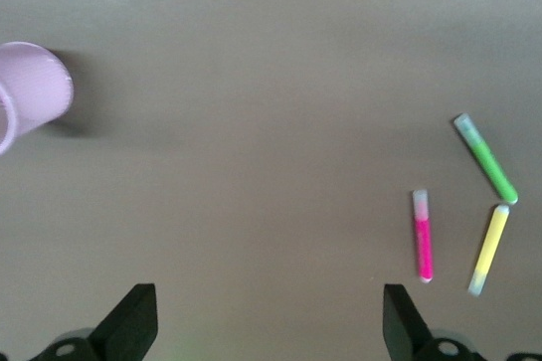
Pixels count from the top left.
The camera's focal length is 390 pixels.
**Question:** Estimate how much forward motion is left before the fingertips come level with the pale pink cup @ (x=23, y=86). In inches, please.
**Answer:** That'd be 6.7in.

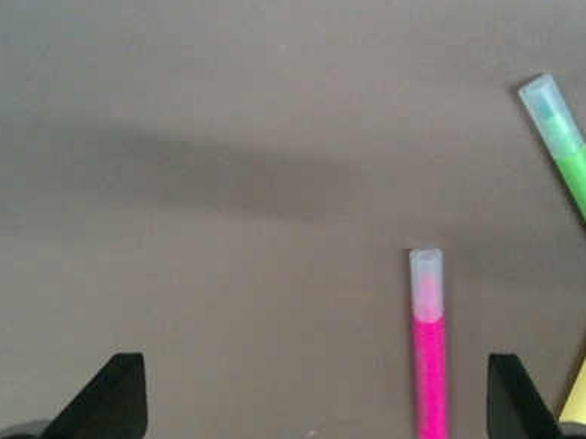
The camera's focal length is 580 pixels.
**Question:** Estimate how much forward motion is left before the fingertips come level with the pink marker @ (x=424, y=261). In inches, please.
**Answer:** That'd be 4.8in.

